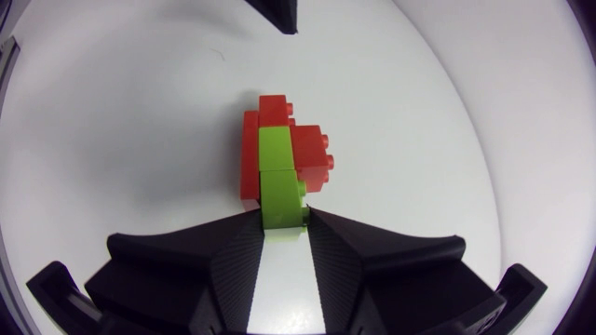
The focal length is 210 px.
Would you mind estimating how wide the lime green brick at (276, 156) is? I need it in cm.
2.0 centimeters
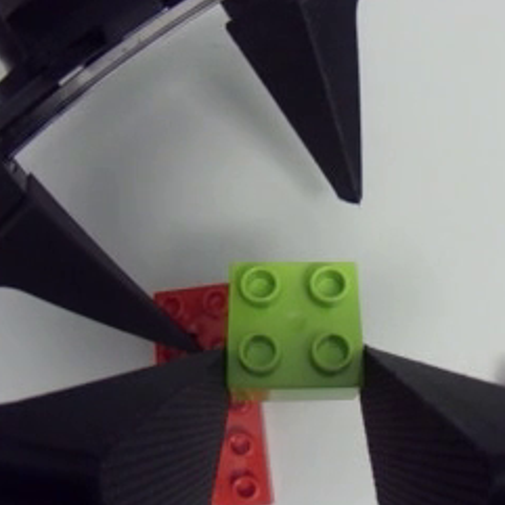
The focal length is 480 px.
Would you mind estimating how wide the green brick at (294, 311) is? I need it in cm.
3.0 centimeters
